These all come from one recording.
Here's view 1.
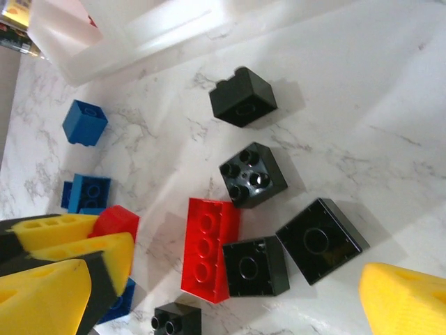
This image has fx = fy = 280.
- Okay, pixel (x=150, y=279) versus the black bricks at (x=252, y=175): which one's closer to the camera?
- the black bricks at (x=252, y=175)
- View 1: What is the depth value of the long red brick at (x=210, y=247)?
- 7.0in
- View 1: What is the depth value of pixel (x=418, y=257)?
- 5.0in
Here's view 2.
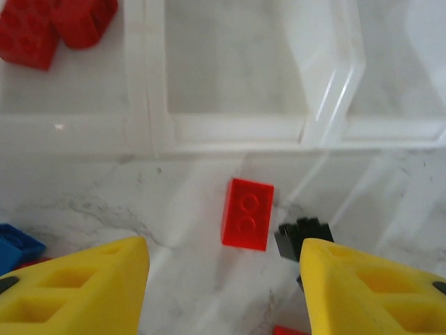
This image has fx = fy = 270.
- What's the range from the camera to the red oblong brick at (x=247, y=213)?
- 7.7in
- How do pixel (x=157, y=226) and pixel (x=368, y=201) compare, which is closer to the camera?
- pixel (x=157, y=226)
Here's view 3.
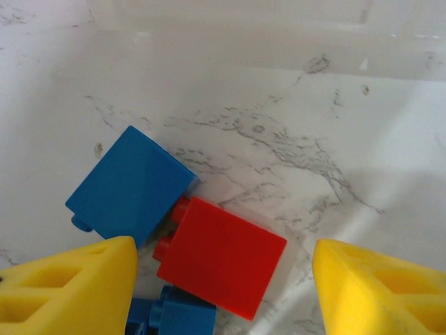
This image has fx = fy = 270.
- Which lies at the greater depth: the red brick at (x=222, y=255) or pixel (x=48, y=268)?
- the red brick at (x=222, y=255)
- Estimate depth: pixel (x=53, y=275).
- 2.8in
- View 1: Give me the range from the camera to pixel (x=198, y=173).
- 8.7in
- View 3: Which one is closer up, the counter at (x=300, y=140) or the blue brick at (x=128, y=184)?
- the blue brick
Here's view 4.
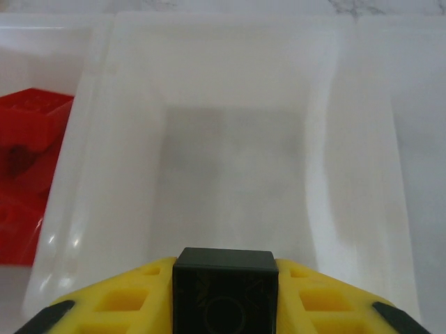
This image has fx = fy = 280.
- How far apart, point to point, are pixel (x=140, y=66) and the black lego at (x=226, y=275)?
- 4.7in
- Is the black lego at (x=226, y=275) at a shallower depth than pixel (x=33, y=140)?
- yes
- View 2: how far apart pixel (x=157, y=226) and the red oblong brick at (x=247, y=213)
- 2.7in
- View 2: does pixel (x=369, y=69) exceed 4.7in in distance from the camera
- yes
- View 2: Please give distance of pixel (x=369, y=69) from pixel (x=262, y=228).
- 7.5in
